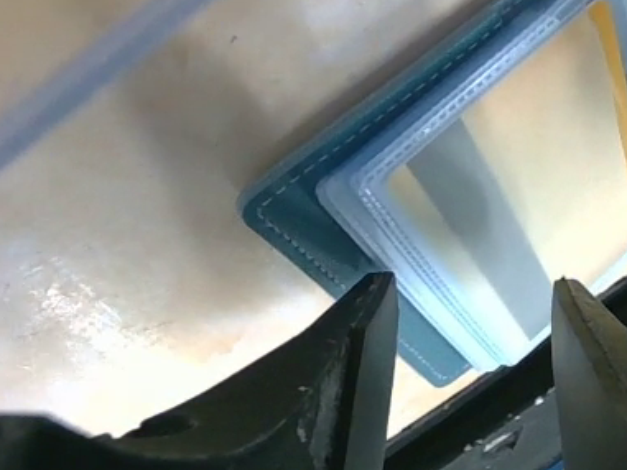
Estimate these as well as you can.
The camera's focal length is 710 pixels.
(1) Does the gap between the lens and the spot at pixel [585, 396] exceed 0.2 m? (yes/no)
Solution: no
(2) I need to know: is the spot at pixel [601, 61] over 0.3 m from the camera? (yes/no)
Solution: no
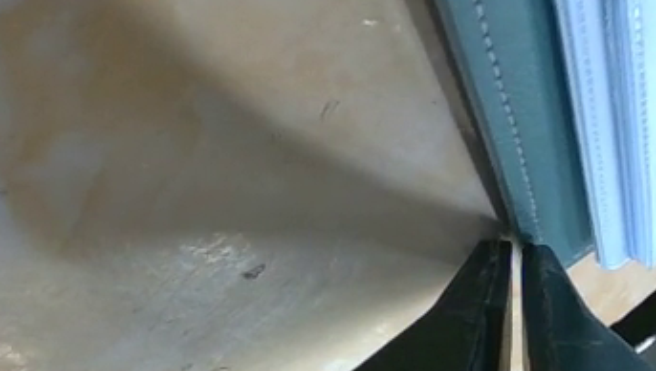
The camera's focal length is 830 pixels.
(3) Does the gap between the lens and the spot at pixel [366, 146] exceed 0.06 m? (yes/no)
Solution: yes
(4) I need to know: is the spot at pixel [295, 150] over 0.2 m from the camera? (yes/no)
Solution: no
